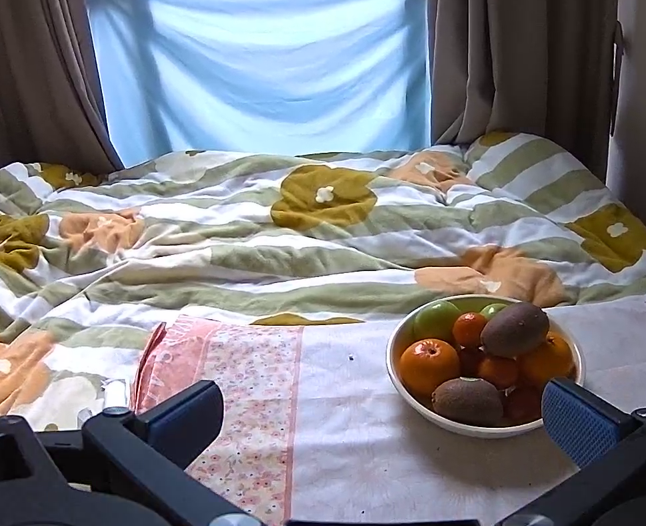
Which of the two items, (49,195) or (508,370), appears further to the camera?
(49,195)

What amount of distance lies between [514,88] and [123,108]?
134.0cm

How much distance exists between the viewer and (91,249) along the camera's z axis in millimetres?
1113

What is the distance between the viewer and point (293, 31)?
154.6cm

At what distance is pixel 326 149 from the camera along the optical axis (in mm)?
1709

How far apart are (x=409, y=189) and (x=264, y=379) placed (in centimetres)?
73.5

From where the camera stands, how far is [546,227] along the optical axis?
1.003m

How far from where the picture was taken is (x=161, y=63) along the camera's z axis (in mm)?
1593

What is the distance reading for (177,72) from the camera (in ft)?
5.281

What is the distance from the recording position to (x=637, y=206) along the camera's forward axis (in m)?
1.323

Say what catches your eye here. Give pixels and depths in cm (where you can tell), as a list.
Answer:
- blue sheet (263, 69): 161.0 cm
- brown kiwi (515, 329): 42.5 cm
- flowered duvet (270, 235): 111.5 cm
- cream bowl (577, 369)
- cloth-covered table (363, 449): 42.9 cm

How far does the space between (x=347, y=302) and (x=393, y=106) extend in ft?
3.257

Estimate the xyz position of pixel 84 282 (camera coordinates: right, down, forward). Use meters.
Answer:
(-0.552, 0.041, 1.055)

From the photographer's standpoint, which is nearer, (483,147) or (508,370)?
(508,370)

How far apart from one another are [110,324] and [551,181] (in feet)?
3.628

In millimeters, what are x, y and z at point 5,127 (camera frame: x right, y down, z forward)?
(-1155, -481, 1475)

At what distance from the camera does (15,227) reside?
1.117 meters

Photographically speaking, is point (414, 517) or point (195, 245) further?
point (195, 245)
